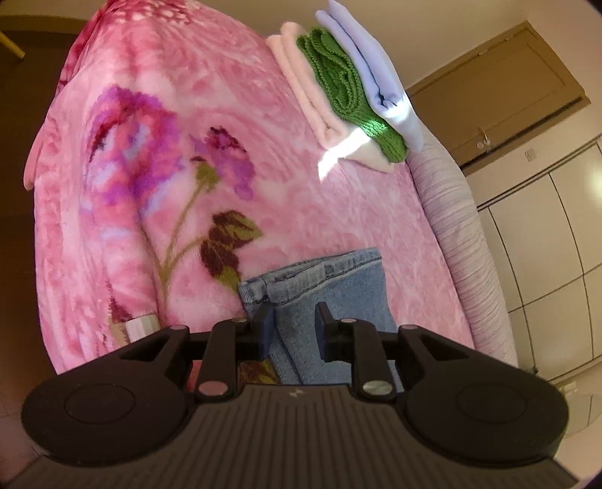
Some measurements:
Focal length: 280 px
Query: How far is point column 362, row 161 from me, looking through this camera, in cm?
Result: Around 44.3cm.
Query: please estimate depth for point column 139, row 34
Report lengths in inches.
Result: Around 6.6in.
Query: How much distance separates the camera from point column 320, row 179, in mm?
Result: Around 306mm.
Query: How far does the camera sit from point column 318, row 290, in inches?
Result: Around 7.9in.
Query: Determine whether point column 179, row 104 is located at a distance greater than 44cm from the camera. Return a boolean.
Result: False
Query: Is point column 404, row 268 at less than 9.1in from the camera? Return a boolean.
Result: False
